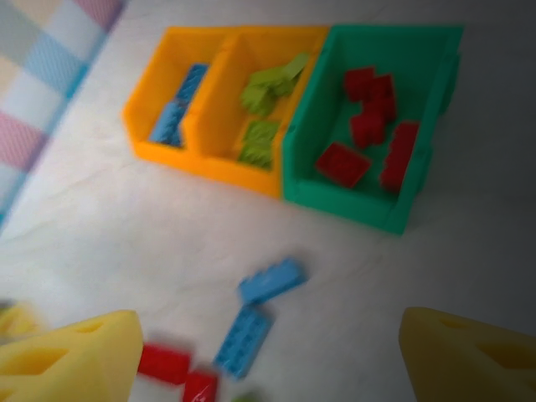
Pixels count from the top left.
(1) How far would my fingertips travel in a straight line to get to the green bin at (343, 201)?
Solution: About 0.223 m.
